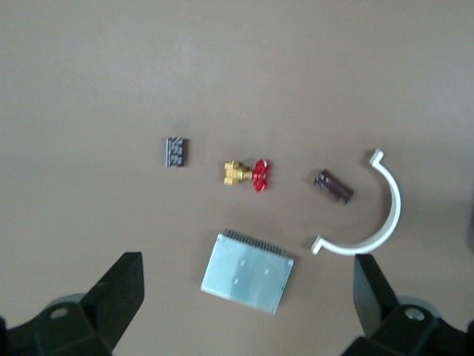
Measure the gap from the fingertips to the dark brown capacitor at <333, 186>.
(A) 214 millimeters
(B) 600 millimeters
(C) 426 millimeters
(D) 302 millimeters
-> C
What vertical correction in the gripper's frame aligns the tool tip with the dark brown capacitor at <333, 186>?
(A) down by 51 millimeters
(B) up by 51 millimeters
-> A
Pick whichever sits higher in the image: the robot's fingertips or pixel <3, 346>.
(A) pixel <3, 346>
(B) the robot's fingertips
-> B
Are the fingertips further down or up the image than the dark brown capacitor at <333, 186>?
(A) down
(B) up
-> A
